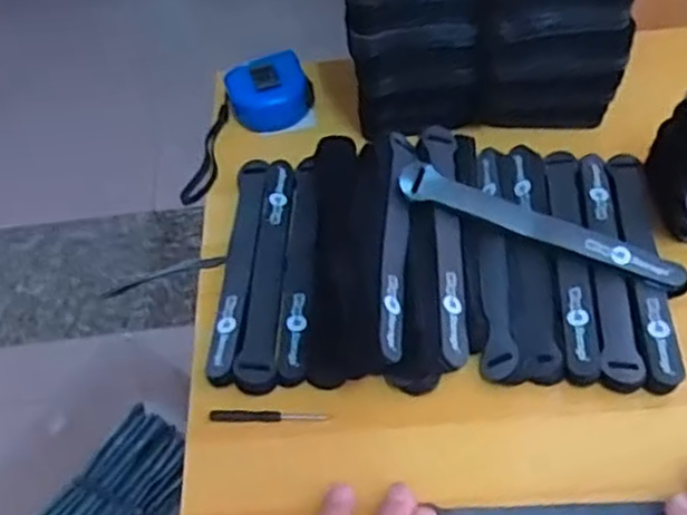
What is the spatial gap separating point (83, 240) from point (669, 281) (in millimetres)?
1007

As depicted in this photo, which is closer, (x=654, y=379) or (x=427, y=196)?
(x=654, y=379)

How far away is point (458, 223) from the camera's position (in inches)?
21.07

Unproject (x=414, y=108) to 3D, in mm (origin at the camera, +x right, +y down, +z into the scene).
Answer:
(56, -118, 605)

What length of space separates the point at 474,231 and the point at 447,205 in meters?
0.03

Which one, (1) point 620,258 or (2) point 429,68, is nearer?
(1) point 620,258

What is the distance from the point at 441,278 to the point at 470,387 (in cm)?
7.4

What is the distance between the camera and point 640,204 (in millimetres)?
558

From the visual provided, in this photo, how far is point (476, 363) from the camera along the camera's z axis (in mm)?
503

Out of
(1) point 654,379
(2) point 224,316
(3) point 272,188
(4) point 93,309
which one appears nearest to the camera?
(1) point 654,379

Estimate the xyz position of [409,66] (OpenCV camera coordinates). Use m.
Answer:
(0.049, -0.142, 0.569)

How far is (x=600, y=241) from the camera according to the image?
1.712ft

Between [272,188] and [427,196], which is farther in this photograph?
[272,188]

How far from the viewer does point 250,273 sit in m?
0.55

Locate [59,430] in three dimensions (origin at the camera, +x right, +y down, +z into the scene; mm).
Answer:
(-355, 217, 953)

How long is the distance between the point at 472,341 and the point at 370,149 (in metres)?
0.19

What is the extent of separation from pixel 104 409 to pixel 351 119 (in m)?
0.55

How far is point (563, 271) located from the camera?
527 mm

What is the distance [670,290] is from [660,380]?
68mm

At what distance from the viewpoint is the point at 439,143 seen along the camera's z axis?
58.0 centimetres

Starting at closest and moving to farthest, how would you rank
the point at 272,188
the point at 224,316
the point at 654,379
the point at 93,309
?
the point at 654,379 < the point at 224,316 < the point at 272,188 < the point at 93,309

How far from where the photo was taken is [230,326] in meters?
0.52

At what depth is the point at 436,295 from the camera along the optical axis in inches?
19.68
